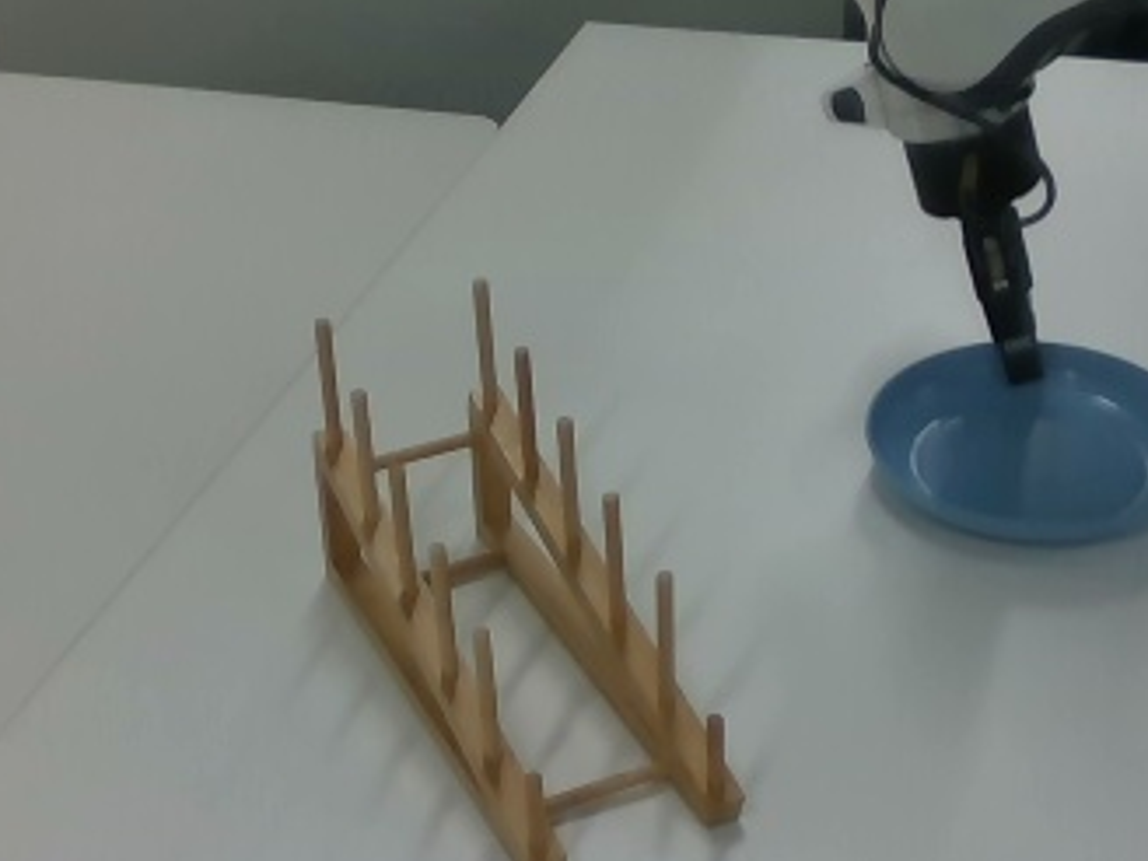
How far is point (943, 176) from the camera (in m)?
1.273
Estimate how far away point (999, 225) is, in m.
1.279
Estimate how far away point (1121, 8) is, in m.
1.047
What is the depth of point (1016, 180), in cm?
126.9
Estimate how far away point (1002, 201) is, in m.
1.272
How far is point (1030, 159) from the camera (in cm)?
127.1
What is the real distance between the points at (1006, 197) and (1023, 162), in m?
0.023
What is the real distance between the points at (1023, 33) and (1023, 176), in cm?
20.1
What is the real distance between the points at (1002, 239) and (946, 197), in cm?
4.2
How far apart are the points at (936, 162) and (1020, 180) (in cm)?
5.1
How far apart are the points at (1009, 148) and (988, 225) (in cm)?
4.7
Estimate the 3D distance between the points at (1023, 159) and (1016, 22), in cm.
20.1
